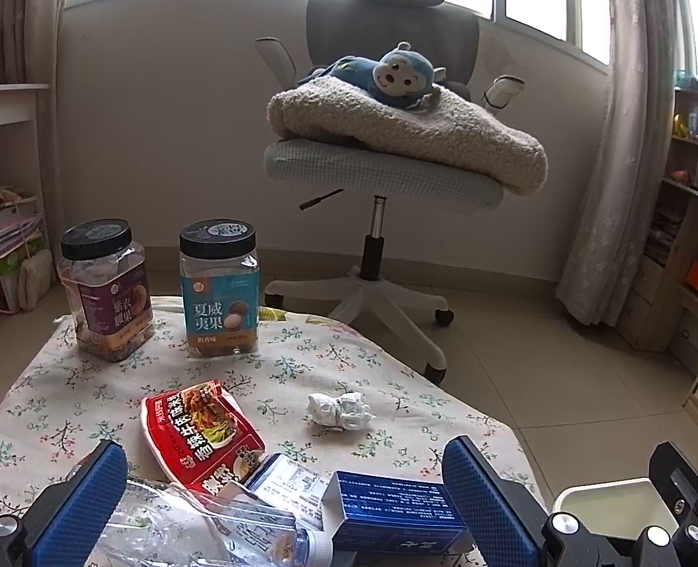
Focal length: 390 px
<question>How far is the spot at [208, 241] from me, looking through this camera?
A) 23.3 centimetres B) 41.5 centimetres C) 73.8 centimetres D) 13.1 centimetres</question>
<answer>B) 41.5 centimetres</answer>
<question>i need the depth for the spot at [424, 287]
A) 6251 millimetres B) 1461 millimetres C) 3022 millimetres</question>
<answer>B) 1461 millimetres</answer>
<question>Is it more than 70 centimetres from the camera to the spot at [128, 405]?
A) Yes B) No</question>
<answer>B) No</answer>
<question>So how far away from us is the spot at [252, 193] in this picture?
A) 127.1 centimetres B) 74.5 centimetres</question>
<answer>A) 127.1 centimetres</answer>
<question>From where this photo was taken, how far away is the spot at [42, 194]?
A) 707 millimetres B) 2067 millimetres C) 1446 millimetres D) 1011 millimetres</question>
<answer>D) 1011 millimetres</answer>
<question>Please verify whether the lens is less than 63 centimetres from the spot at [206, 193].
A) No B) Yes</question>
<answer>A) No</answer>
